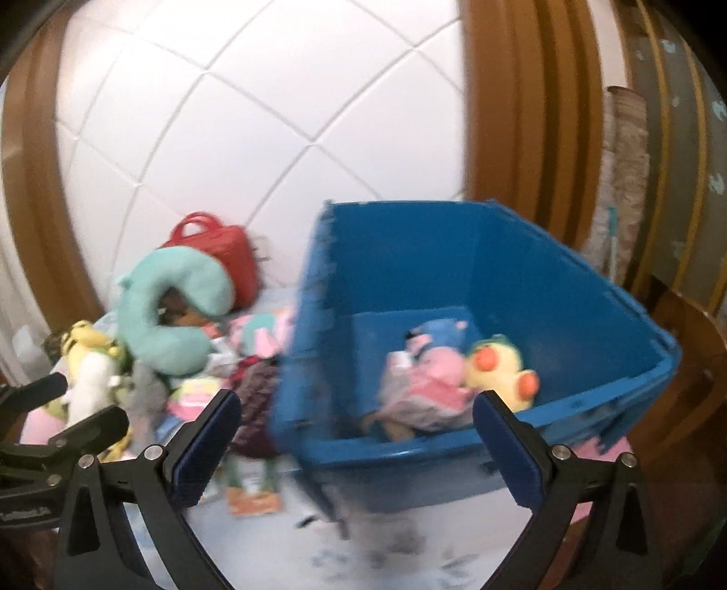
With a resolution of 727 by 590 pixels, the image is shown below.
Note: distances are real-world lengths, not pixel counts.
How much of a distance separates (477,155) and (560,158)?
0.897 ft

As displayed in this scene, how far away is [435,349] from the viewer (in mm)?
503

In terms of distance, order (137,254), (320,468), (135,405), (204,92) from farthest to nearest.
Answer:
(137,254) > (204,92) > (135,405) > (320,468)

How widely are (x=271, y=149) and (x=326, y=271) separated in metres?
0.575

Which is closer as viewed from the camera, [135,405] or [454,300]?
[135,405]

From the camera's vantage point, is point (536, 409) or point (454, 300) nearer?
point (536, 409)

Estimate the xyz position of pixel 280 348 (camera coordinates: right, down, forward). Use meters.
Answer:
(-0.150, 0.095, 0.486)

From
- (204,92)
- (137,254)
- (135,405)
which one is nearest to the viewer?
(135,405)

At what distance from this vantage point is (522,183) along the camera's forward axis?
2.094 ft

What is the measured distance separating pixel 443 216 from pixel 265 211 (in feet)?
1.664

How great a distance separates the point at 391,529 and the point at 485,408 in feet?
1.155

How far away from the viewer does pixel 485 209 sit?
2.015 feet

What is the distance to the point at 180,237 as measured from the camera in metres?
0.668

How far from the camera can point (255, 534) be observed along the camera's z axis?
278 mm

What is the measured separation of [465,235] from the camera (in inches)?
25.85

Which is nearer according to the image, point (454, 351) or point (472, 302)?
point (454, 351)

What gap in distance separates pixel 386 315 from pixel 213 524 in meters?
0.617

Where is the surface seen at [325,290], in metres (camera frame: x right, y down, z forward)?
(-0.040, -0.005, 0.289)

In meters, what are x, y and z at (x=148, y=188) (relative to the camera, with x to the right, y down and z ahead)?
(-0.697, -0.363, 0.673)

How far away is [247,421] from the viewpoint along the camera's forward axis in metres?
0.413

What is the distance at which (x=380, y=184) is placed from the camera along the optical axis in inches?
30.45

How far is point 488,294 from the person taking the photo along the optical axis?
24.39 inches

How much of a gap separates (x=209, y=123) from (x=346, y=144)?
41.3cm
